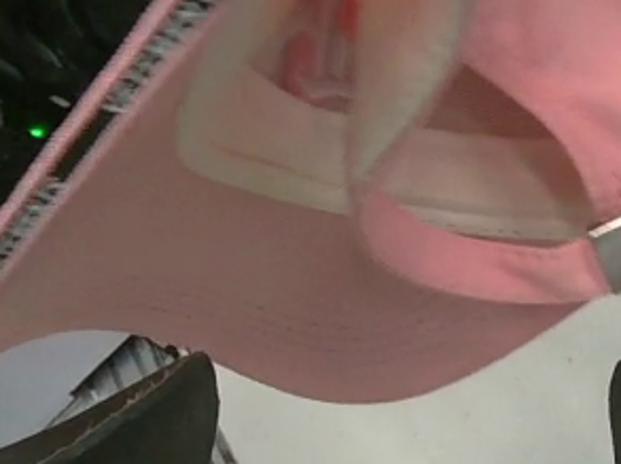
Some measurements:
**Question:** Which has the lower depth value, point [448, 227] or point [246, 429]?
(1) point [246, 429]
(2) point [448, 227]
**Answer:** 2

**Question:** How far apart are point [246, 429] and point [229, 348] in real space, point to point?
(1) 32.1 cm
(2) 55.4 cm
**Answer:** 2

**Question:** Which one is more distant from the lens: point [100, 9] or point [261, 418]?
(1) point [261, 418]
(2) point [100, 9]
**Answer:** 1

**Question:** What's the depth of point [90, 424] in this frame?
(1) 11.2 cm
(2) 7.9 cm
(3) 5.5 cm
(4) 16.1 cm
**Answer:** 1

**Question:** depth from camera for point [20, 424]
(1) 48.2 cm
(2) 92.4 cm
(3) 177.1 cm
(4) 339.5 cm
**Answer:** 2

